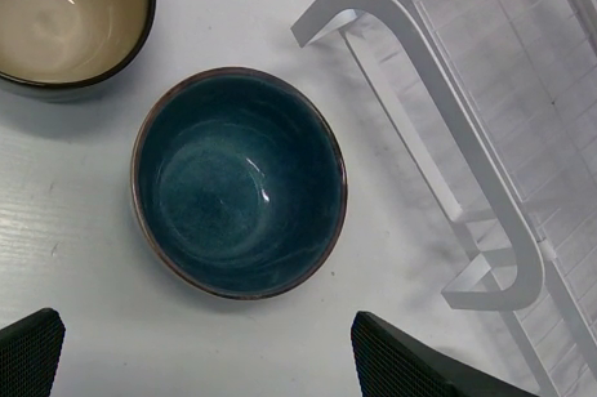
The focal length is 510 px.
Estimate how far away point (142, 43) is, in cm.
28.4
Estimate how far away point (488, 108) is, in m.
0.47
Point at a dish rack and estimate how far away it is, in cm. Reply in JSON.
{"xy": [491, 53], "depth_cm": 47.5}
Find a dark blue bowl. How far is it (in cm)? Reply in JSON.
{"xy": [240, 182], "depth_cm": 36.2}
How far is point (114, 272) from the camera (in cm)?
33.2
